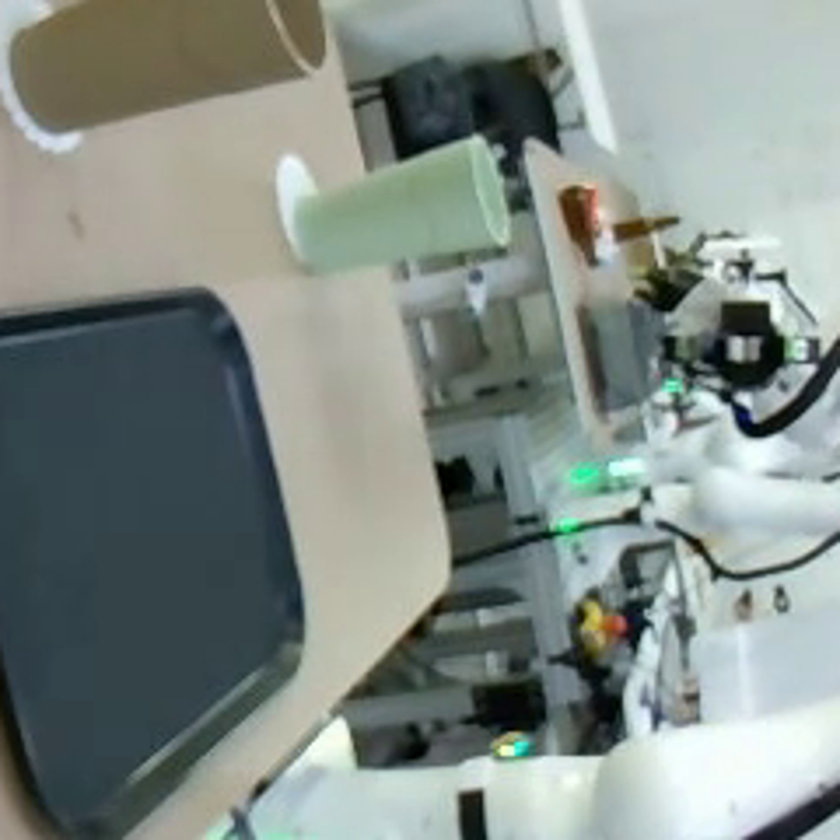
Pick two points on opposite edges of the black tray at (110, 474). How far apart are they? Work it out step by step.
Actual size ≈ 26.1 cm
Edge pixels: (71, 308), (181, 775)
Size in pixels = √((181 - 71)² + (775 - 308)²) = 480 px
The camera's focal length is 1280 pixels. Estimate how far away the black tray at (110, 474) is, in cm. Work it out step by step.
Depth = focal length × actual size / size in pixels = 1280 × 26.1 / 480 = 69.6 cm
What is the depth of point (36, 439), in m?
0.629
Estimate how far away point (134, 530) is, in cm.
70.1
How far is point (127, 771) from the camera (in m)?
0.648
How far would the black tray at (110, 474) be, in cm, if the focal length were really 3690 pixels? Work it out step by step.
Depth = focal length × actual size / size in pixels = 3690 × 26.1 / 480 = 200.6 cm
